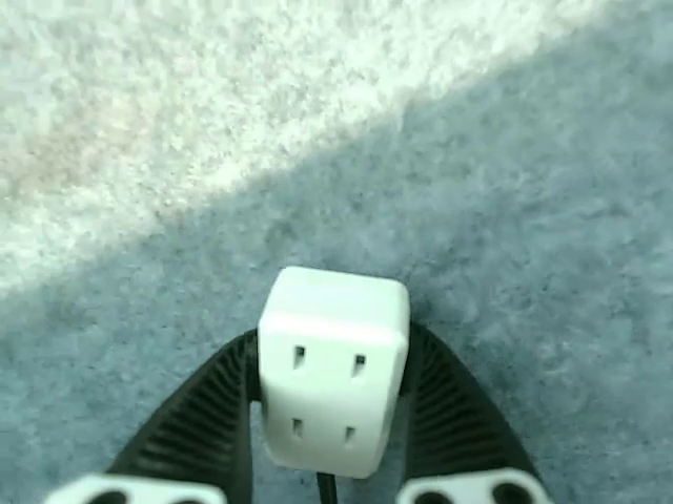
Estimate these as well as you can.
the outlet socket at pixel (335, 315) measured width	1.2 inches
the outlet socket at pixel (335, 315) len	1.9 inches
